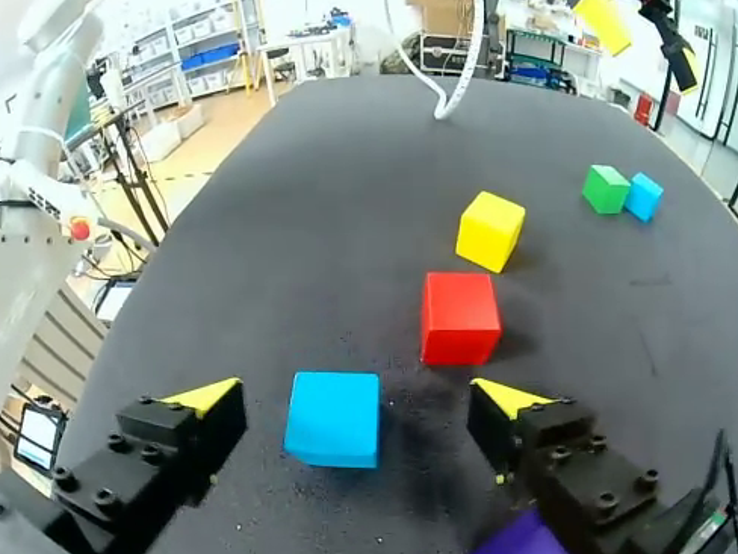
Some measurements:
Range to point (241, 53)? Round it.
314 cm

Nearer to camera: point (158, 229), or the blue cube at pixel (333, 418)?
the blue cube at pixel (333, 418)

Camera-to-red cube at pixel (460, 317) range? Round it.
12 cm

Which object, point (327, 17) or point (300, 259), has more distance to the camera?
point (327, 17)

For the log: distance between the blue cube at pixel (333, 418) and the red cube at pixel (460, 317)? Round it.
6 cm

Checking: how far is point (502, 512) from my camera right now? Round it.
9 cm

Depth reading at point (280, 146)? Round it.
31 cm

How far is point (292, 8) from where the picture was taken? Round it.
282 cm

